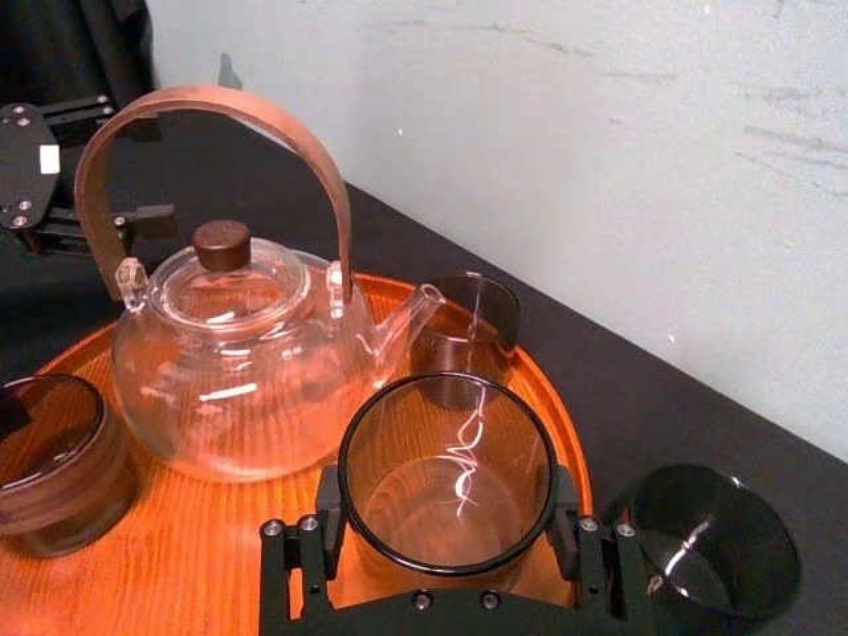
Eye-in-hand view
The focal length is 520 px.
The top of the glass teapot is 18.7 centimeters above the table.
